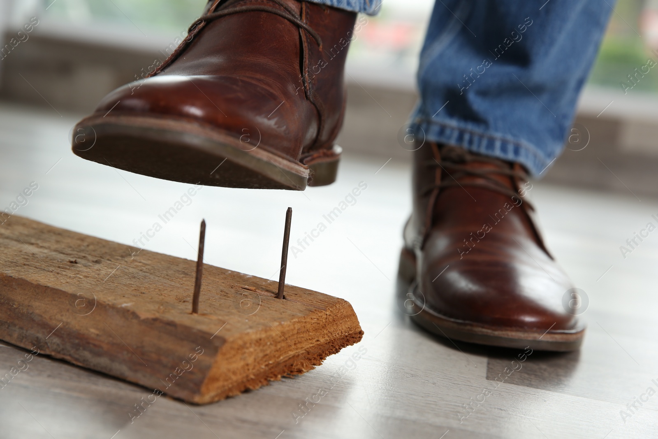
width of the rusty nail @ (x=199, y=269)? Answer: ~0.3 cm
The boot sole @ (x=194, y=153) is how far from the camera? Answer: ~49.0 cm
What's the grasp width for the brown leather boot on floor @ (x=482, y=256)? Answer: ~10.0 cm
